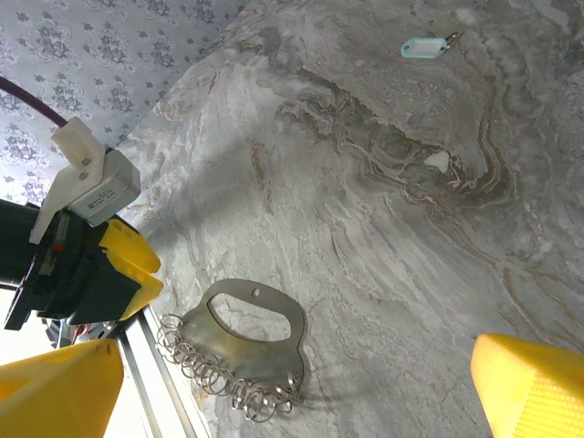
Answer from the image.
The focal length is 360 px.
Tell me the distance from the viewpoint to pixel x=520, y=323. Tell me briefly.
Pixel x=520, y=323 sits 21.4 centimeters from the camera.
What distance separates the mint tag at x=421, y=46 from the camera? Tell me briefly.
The mint tag at x=421, y=46 has a depth from the camera of 36.7 centimeters.
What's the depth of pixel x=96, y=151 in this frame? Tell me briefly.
From the viewpoint of this photo, pixel x=96, y=151 is 23.7 centimeters away.
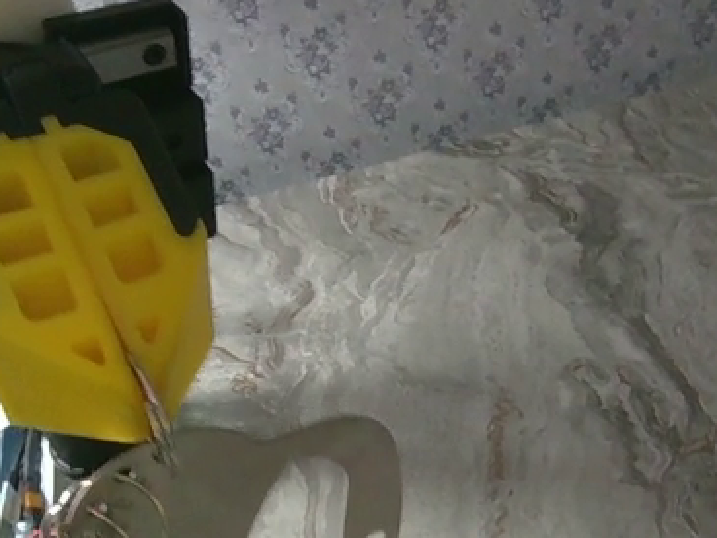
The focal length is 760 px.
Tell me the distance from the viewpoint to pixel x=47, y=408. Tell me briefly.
Pixel x=47, y=408 sits 14.3 centimeters from the camera.
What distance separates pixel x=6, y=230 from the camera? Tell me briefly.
Pixel x=6, y=230 has a depth from the camera of 14.4 centimeters.
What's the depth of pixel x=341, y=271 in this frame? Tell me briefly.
From the viewpoint of this photo, pixel x=341, y=271 is 61.6 centimeters away.
